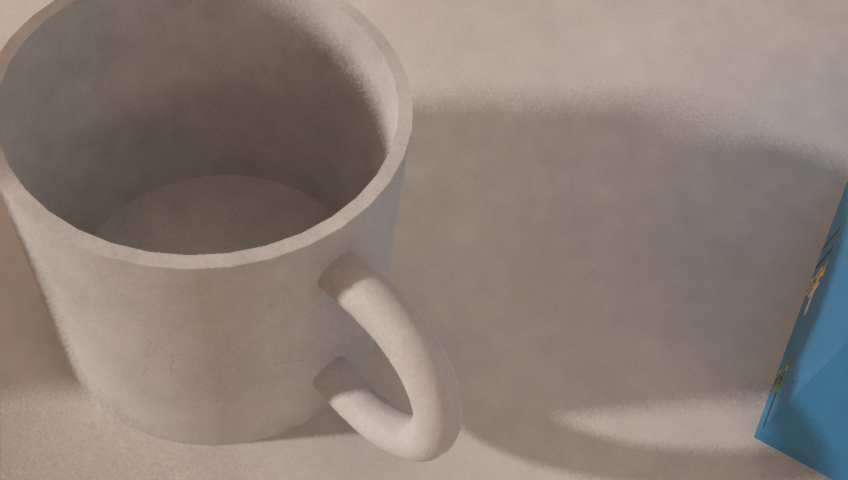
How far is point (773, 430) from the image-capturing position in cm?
23.6

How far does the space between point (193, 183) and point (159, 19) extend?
0.195 ft

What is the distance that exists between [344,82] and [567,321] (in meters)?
0.09

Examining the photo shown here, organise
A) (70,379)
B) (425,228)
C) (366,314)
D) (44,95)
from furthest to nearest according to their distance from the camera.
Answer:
(425,228), (70,379), (44,95), (366,314)

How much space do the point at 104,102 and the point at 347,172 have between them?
63 mm

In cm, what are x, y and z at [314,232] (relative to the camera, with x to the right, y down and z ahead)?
(-2.0, -0.1, 17.0)

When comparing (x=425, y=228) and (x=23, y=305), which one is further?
(x=425, y=228)

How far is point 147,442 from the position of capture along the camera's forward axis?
0.22 meters

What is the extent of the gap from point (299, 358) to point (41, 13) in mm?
91

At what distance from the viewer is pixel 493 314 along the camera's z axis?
0.839 feet

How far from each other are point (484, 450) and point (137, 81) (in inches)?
4.94

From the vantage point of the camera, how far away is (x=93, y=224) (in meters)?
0.25

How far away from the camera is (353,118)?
0.747 ft

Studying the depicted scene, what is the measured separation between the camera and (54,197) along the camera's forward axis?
8.72 inches

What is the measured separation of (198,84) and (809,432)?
0.580ft

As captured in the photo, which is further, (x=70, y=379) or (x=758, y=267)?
(x=758, y=267)

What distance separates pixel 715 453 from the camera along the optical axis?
23.9 centimetres

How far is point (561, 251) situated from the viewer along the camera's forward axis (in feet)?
0.89

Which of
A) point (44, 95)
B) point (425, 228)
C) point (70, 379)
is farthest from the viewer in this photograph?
point (425, 228)

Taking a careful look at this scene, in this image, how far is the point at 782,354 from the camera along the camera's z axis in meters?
0.26

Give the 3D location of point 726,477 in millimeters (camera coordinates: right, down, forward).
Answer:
(77, 60, 236)

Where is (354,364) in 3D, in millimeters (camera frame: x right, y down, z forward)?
(-17, 31, 231)
